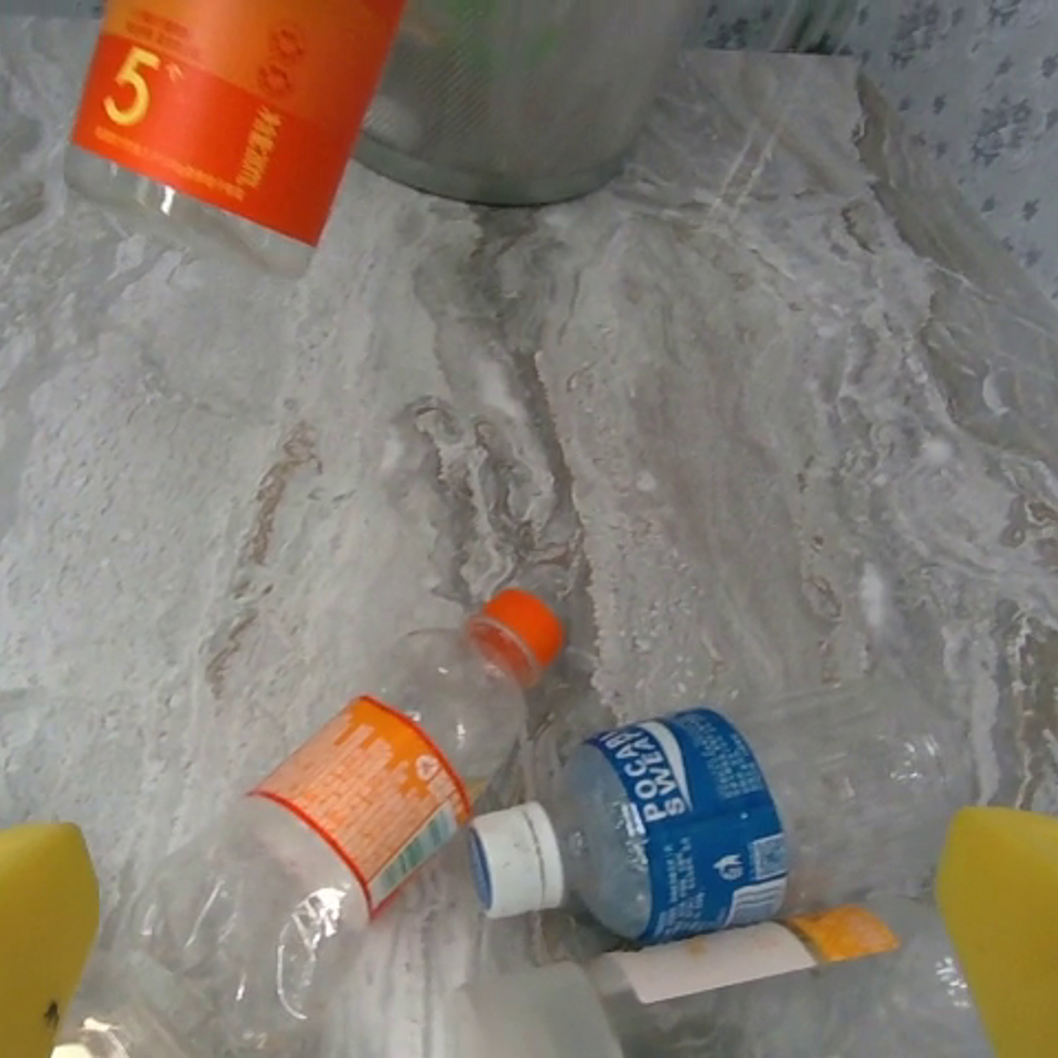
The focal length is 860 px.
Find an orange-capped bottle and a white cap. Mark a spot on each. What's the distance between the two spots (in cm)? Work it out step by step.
Orange-capped bottle: pixel (223, 109), depth ≈ 17.5 cm
White cap: pixel (516, 860), depth ≈ 24.9 cm
Gap in the image plane ≈ 19.2 cm
Depth gap = 24.9 - 17.5 = 7.4 cm
Distance = sqrt(gap in the image plane^2 + depth gap^2) = sqrt(19.2^2 + 7.4^2) = 20.6 cm
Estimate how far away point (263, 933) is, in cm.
22.4
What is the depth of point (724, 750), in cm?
26.6
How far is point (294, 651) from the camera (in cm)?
31.4
